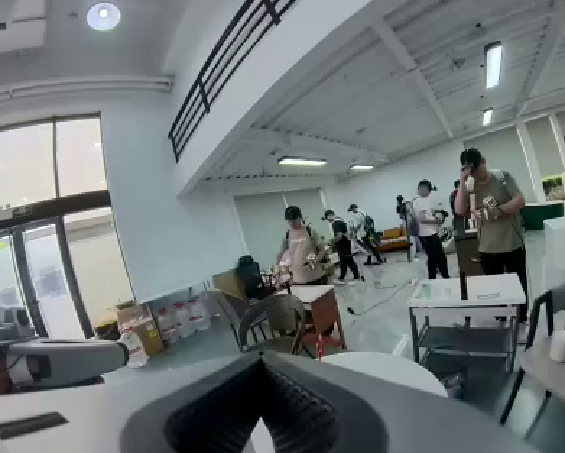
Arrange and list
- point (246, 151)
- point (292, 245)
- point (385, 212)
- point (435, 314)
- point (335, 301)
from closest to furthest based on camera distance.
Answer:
point (435, 314)
point (335, 301)
point (292, 245)
point (246, 151)
point (385, 212)

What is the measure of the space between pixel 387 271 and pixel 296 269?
3.05m

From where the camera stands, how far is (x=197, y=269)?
4011 mm

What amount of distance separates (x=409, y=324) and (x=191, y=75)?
4.83 meters

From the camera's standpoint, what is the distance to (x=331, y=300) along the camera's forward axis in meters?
2.15

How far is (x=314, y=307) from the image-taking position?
77.43 inches

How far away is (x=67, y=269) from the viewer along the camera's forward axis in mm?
2747

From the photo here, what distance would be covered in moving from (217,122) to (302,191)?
404.0 cm

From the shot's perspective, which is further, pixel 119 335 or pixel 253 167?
pixel 253 167

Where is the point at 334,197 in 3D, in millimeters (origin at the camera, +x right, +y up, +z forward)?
(1679, 943, 6998)

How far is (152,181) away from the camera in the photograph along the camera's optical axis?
3762 mm

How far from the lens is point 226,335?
289.5 centimetres

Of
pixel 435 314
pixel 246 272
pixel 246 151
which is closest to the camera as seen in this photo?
pixel 435 314

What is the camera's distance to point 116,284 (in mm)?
3278

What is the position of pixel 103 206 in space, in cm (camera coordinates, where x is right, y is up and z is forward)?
(-323.4, 43.7, 324.8)

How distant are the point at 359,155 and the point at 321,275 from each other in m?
3.81

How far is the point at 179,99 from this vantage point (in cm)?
354.6

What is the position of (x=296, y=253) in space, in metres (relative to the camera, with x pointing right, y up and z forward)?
(0.173, -0.324, 2.569)

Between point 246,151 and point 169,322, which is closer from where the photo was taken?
point 169,322

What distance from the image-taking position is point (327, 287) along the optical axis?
2251 mm

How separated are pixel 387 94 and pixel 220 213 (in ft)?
12.35

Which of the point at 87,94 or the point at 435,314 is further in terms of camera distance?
the point at 87,94

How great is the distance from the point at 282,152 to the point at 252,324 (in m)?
3.36
